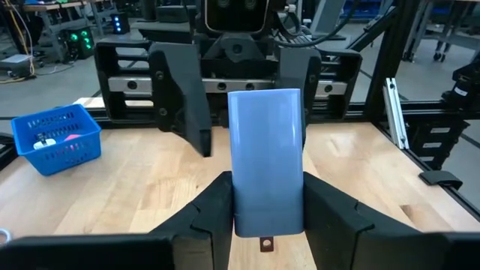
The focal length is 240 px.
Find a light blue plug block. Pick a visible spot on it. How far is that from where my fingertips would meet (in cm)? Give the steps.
Where the fingertips would meet: at (264, 180), depth ~ 11.0 cm
Light blue plug block: at (264, 111), depth ~ 8.6 cm
Ahead = object depth - fingertip depth = 8.6 - 11.0 = -2.4 cm
Right of the fingertips ~ -0.2 cm
Down from the fingertips ~ -2.8 cm
Distance = sqrt(ahead**2 + right**2 + down**2) = sqrt((-2.4)**2 + (-0.2)**2 + (-2.8)**2) = 3.7 cm
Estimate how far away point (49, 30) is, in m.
3.698
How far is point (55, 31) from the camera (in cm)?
379.2
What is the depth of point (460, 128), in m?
0.568
